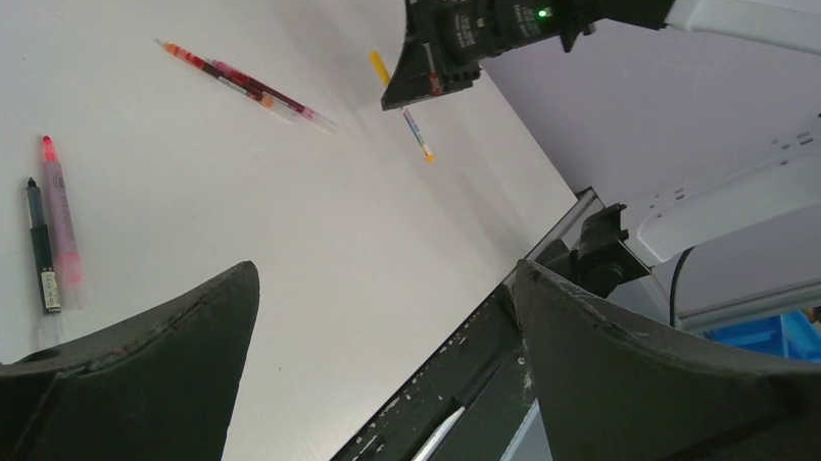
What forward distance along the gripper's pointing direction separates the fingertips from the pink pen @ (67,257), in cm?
9.3 cm
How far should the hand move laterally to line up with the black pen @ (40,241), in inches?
left 9.5 in
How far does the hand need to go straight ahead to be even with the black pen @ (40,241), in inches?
3.9 in
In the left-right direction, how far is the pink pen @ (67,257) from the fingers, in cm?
left 22.6 cm
